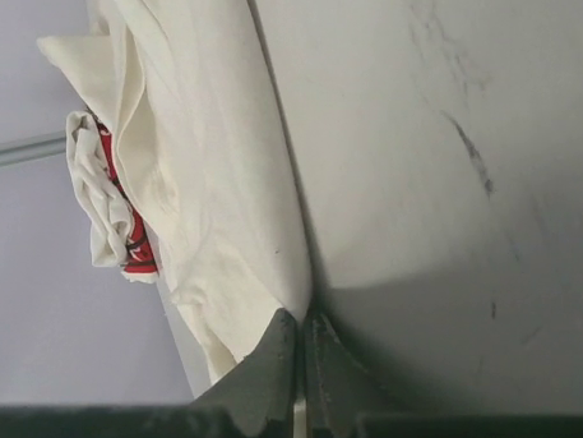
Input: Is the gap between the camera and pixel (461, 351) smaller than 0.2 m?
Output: yes
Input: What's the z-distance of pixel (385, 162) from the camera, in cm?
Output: approx. 9.2 cm
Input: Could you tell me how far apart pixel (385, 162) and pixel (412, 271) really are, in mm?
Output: approx. 21 mm
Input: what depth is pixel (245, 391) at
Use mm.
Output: approx. 82 mm
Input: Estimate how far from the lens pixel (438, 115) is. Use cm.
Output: approx. 7.5 cm
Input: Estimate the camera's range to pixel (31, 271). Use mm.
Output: approx. 837 mm
